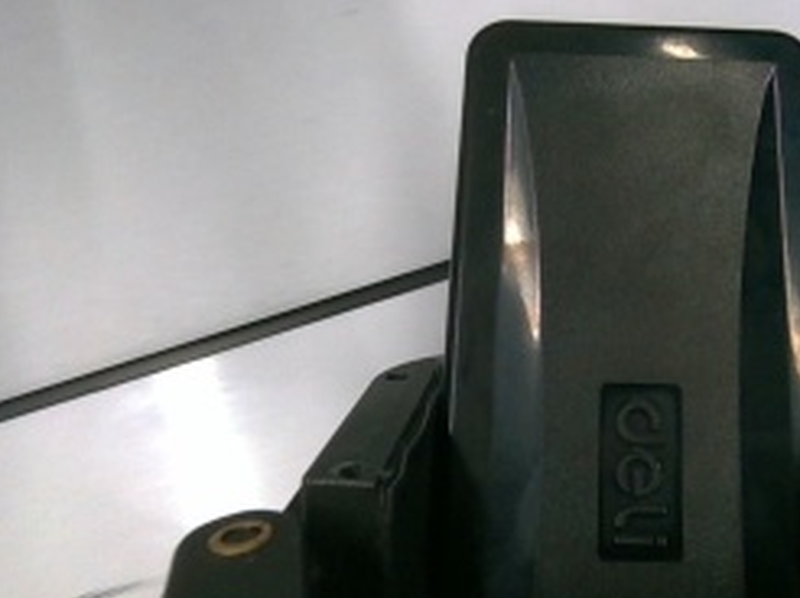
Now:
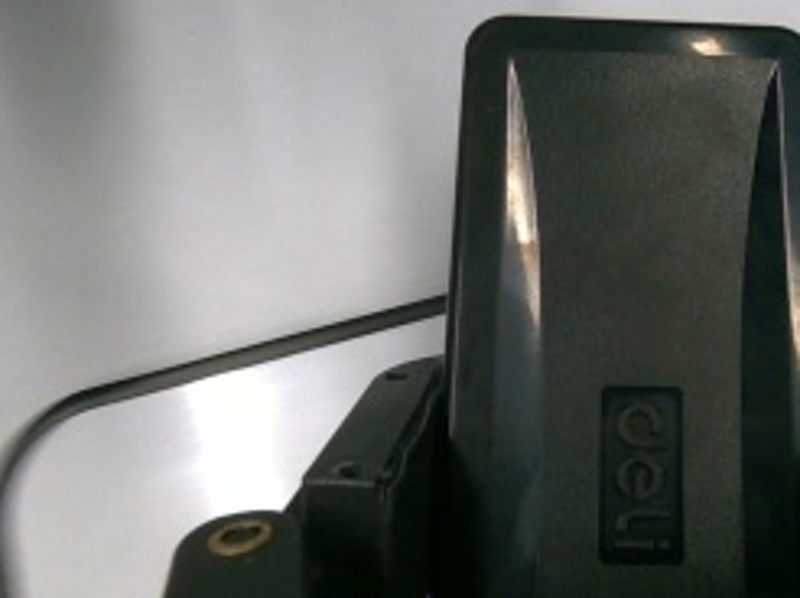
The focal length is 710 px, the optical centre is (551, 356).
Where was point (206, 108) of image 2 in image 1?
[36, 140]
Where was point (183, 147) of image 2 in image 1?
[12, 181]
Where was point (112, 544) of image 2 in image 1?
out of view
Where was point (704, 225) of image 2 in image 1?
moved
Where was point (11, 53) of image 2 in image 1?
out of view
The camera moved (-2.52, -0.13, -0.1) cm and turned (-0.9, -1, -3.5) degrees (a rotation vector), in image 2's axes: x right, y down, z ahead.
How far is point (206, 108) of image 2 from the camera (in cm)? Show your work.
Same point in image 1: (36, 140)
Lens distortion: small
Corrected for the turn = (36, 140) rotated by (0.9, 1, 3.5) degrees = (66, 100)
Parallax in x = 66 - 206 = -140 px
Pixels from centre = 66 - 551 = -485 px
Depth = (focal length * move right - pixels from centre * move ahead) / parallax = (710 * (-2.52) - (-485) * (-0.1)) / (-140) = (-1789.2 - 48.5) / (-140) = -1837.7 / (-140) = 13.1 cm
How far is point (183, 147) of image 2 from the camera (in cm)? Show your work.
Same point in image 1: (12, 181)
Lens distortion: small
Corrected for the turn = (12, 181) rotated by (0.9, 1, 3.5) degrees = (41, 139)
Parallax in x = 41 - 183 = -142 px
Pixels from centre = 41 - 551 = -510 px
Depth = (focal length * move right - pixels from centre * move ahead) / parallax = (710 * (-2.52) - (-510) * (-0.1)) / (-142) = (-1789.2 - 51) / (-142) = -1840.2 / (-142) = 13.0 cm
